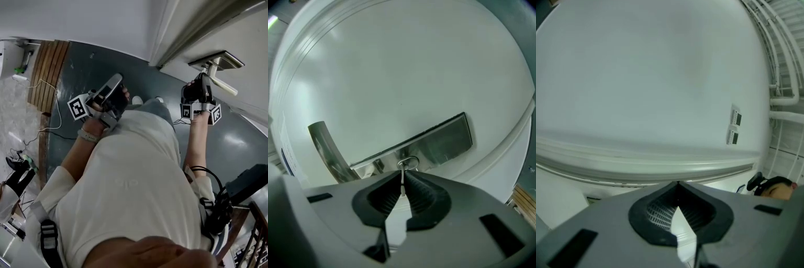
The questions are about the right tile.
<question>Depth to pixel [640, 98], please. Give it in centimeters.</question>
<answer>Somewhere near 26.3 cm.</answer>
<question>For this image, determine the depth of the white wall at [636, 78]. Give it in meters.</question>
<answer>0.249 m.</answer>
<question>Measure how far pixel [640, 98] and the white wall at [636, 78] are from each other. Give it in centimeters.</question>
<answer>The distance is about 7.3 cm.</answer>
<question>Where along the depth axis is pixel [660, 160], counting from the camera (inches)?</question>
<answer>I'd say 11.6 in.</answer>
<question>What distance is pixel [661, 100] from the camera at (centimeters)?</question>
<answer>It's 28.3 cm away.</answer>
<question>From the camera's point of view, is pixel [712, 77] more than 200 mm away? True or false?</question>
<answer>True.</answer>
